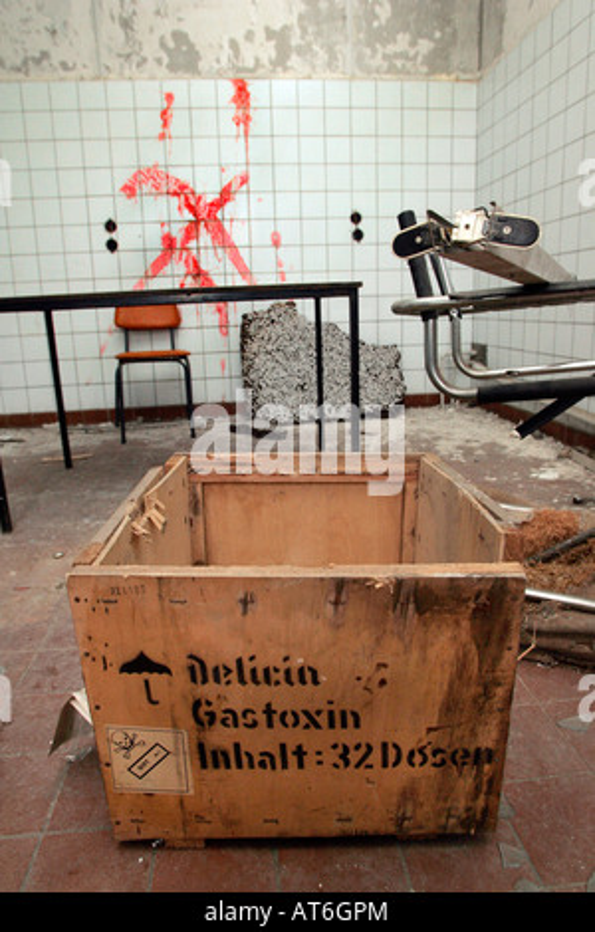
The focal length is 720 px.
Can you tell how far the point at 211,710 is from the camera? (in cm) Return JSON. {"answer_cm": 114.7}
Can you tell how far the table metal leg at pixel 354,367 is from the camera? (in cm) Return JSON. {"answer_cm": 278.6}
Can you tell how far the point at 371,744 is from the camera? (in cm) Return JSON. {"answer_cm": 116.0}
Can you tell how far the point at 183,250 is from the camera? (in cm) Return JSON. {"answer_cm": 404.2}
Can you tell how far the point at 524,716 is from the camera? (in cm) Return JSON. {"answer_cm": 147.3}
